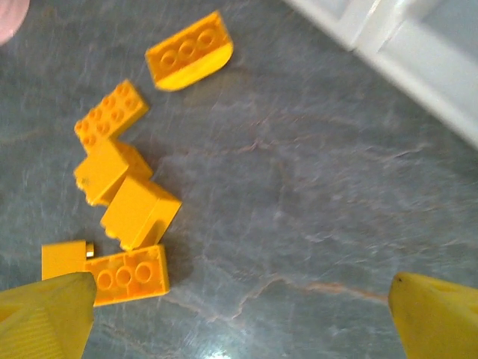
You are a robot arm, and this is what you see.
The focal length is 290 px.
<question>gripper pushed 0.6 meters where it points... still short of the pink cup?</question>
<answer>No.</answer>
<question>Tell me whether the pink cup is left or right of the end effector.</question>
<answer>Left.</answer>
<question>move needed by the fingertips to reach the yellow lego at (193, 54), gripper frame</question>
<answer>Left by 0.037 meters, then up by 0.060 meters, then forward by 0.164 meters.</answer>
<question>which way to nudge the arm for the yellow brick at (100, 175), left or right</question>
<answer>Left.</answer>
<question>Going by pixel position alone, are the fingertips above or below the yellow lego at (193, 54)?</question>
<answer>Below.</answer>
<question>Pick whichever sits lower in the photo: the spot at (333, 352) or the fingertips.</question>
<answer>The spot at (333, 352).</answer>
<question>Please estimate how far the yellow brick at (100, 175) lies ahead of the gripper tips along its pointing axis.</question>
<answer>0.118 meters.</answer>
